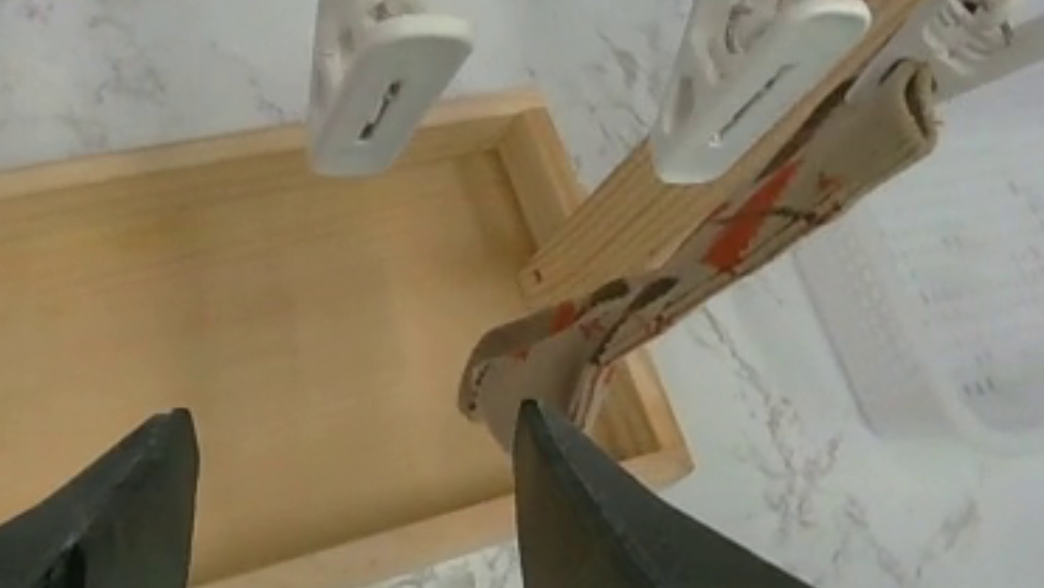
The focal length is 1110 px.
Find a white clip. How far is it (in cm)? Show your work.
Pixel: (386, 54)
Endpoints: (315, 29), (472, 44)
Span in the image = √((472 - 315)² + (44 - 29)²) = 158 px
True span ≈ 2.1 cm
Distance = focal length · true span / span in the image = 1110 · 2.1 / 158 = 14.8 cm
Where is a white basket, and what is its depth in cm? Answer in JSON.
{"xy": [1036, 294], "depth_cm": 72.3}
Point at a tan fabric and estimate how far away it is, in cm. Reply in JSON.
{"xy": [873, 153], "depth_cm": 23.7}
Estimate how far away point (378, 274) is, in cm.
61.9
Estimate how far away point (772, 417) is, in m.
0.64
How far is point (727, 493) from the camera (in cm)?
61.8
